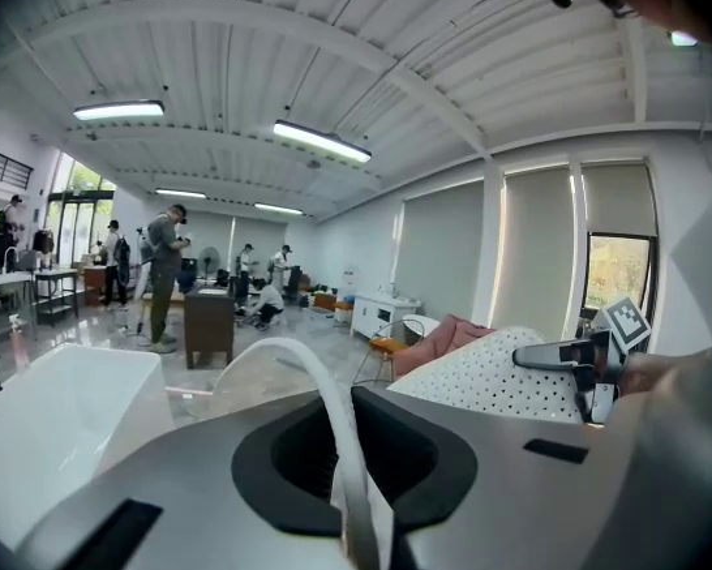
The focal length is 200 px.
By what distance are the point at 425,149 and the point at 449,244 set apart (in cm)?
137.9

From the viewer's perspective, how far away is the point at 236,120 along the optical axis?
1.856 metres

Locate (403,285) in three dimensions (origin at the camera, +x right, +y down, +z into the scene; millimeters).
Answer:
(807, -1, 3310)

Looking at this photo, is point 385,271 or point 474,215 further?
point 385,271

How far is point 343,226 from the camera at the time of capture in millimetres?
4962

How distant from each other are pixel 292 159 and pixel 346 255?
255.4cm

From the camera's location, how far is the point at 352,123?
2.017 meters

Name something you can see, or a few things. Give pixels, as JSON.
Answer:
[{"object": "sheet", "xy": [493, 378]}, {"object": "tub", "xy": [48, 424]}]

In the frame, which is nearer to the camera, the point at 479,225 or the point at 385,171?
the point at 479,225

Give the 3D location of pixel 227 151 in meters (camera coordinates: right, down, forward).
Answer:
(-2.113, -2.245, 2.569)

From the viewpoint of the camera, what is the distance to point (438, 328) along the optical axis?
5.457 ft

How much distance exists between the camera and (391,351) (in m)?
1.710

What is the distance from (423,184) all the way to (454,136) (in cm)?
103.3

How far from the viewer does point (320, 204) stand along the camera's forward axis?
193.08 inches

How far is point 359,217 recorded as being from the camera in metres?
4.433

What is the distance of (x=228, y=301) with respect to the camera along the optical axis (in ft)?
5.677

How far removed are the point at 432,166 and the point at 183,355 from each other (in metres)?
4.048
